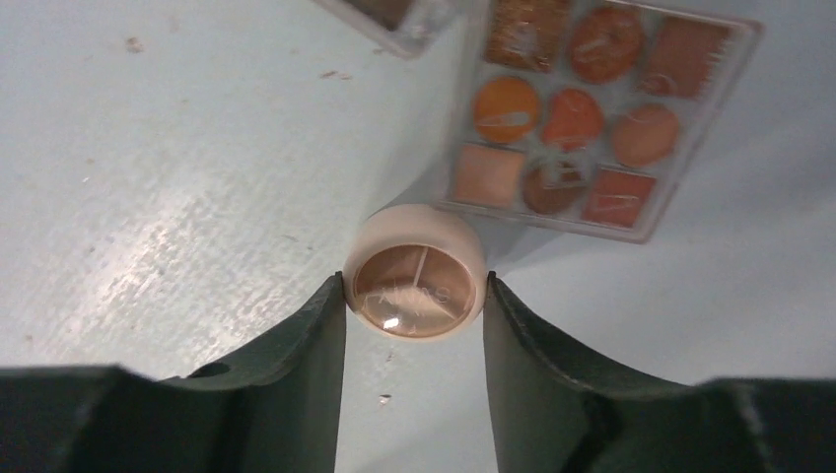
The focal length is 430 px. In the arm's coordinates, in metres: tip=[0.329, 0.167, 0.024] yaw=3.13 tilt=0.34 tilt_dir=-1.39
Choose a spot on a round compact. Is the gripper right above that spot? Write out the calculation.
Round compact: pixel (413, 270)
Where the gripper would land: (416, 284)
Gap right in the image ≈ 0.000 m
Gap up in the image ≈ 0.013 m
Image right, in the arm's axes = (cos(yaw), sin(yaw)) = (cos(3.13), sin(3.13)) = (-1.000, 0.012)
Image up, in the arm's axes = (-sin(yaw), cos(yaw)) = (-0.012, -1.000)
Move = gap right × image right + gap up × image up = 0.000 × (-1.000, 0.012) + 0.013 × (-0.012, -1.000) = (0.000, -0.013) m
Goal = tip + move = (0.329, 0.167) + (0.000, -0.013) = (0.329, 0.154) m
Distance to move = √(0.000² + (-0.013)²) = 0.013 m
Lined up (within 0.02 m)? 0.013 < 0.02, so yes
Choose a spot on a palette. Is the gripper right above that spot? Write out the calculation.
Palette: pixel (599, 78)
Where the gripper would land: (416, 284)
Gap right in the image ≈ 0.049 m
Gap up in the image ≈ 0.070 m
Image right, in the arm's axes = (cos(yaw), sin(yaw)) = (cos(3.13), sin(3.13)) = (-1.000, 0.012)
Image up, in the arm's axes = (-sin(yaw), cos(yaw)) = (-0.012, -1.000)
Move = gap right × image right + gap up × image up = 0.049 × (-1.000, 0.012) + 0.070 × (-0.012, -1.000) = (-0.050, -0.069) m
Goal = tip + move = (0.329, 0.167) + (-0.050, -0.069) = (0.279, 0.098) m
Distance to move = √((-0.050)² + (-0.069)²) = 0.085 m
Lined up (within 0.02 m)? 0.085 ≥ 0.02, so no
